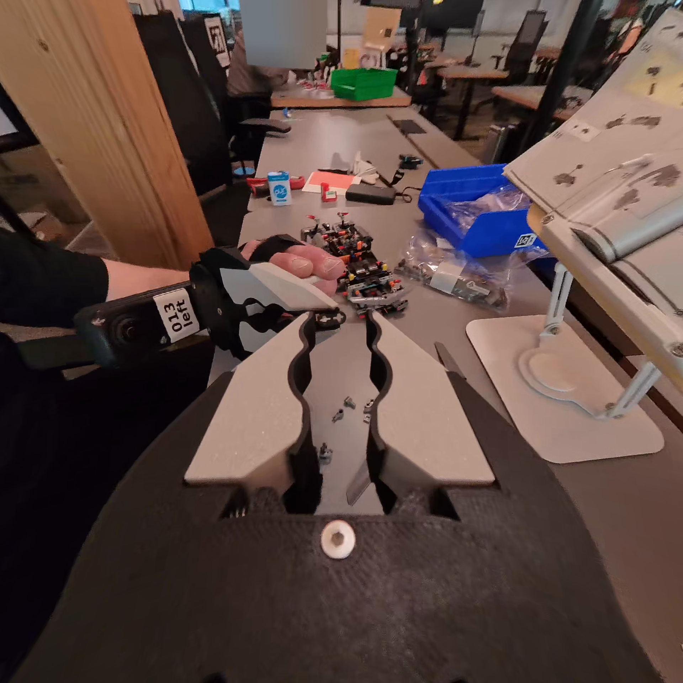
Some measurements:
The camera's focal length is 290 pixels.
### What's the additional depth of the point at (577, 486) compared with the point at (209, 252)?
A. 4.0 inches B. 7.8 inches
A. 4.0 inches

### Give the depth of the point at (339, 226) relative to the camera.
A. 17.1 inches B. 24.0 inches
B. 24.0 inches

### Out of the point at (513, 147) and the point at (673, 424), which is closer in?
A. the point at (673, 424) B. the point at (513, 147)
A. the point at (673, 424)

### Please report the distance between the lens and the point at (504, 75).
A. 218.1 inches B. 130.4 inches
B. 130.4 inches

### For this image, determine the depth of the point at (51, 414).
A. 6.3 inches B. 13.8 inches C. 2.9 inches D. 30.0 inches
B. 13.8 inches

